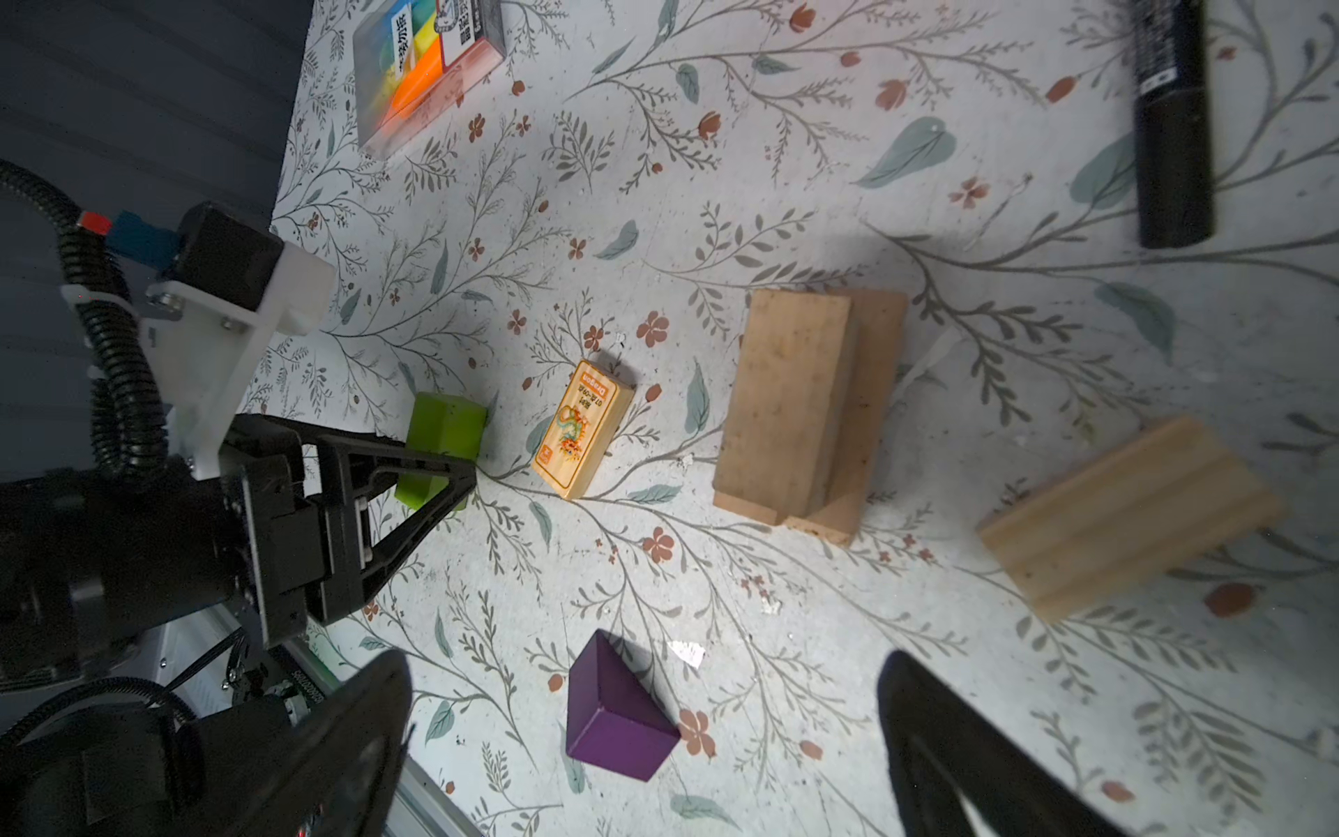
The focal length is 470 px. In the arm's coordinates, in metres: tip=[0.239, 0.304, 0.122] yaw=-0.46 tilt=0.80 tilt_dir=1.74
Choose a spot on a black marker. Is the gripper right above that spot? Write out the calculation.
Black marker: pixel (1170, 123)
Spot straight below the gripper: (783, 581)
Offset right in the image ≈ 0.119 m
Offset up in the image ≈ 0.131 m
Image right, in the arm's axes = (cos(yaw), sin(yaw)) = (cos(-0.46), sin(-0.46)) = (0.896, -0.444)
Image up, in the arm's axes = (-sin(yaw), cos(yaw)) = (0.444, 0.896)
Move = offset right × image right + offset up × image up = 0.119 × (0.896, -0.444) + 0.131 × (0.444, 0.896) = (0.165, 0.065) m
Goal = tip + move = (0.239, 0.304) + (0.165, 0.065) = (0.404, 0.369) m
Distance to move = √(0.165² + 0.065²) = 0.177 m
Lined up (within 0.02 m)? 0.177 ≥ 0.02, so no
